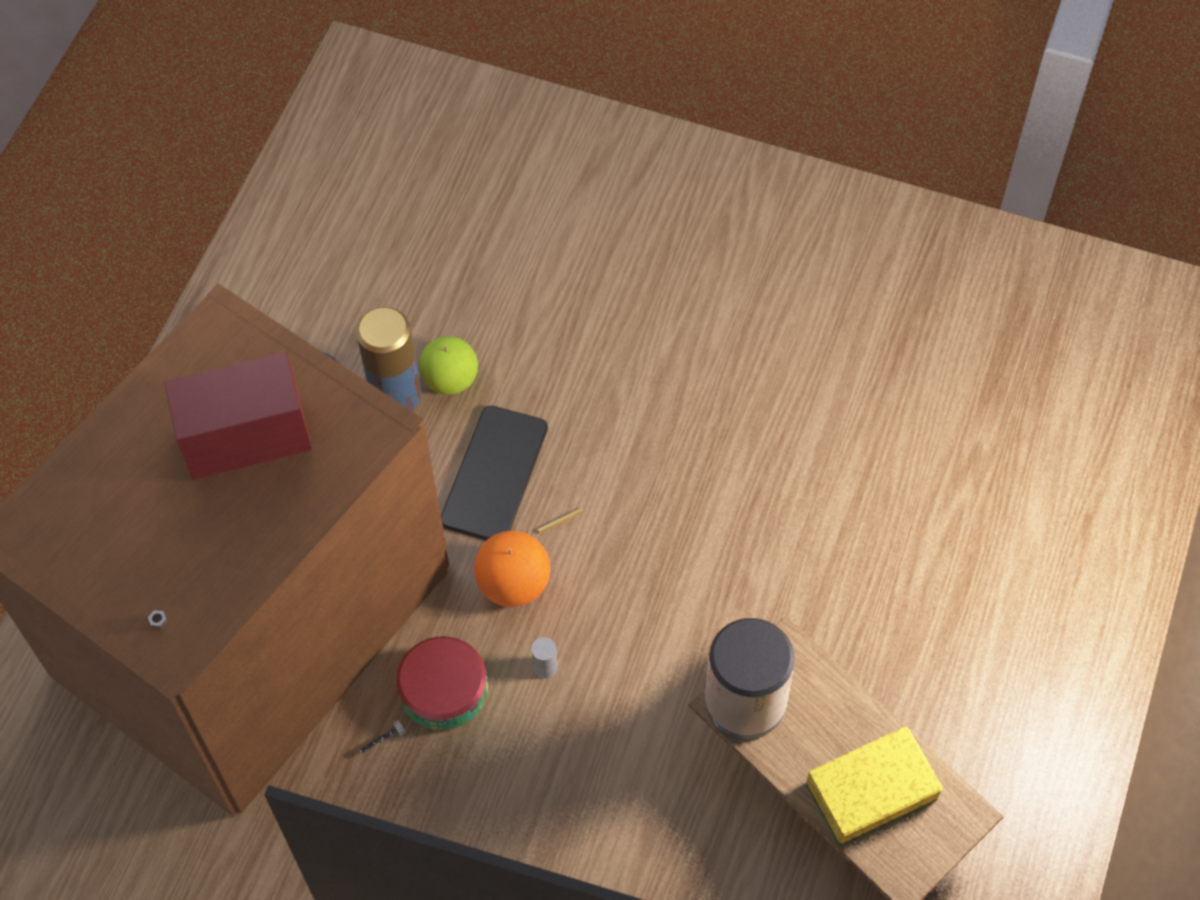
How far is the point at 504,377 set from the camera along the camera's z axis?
2.09 meters

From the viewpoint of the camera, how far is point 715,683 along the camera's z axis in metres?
1.74

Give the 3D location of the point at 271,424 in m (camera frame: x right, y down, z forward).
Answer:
(-0.272, -0.021, 1.663)

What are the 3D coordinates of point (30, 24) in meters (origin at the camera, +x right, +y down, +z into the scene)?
(-0.935, -0.698, 3.302)

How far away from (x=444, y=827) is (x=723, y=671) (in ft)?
1.06

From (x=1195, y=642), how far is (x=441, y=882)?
68.7cm

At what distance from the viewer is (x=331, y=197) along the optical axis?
2203mm

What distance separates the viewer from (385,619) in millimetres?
1908

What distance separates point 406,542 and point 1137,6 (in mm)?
2140

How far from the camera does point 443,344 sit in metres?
2.05

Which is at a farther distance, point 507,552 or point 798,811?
point 507,552

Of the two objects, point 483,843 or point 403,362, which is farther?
point 403,362

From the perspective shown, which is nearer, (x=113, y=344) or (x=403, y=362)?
(x=403, y=362)

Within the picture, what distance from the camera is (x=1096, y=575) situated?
1.97m

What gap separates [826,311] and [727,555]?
1.006 ft

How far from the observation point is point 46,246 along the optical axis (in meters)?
3.25

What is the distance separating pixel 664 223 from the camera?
218.1 centimetres

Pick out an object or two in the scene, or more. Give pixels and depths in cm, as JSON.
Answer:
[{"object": "cylinder", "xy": [544, 657], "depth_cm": 188.9}]
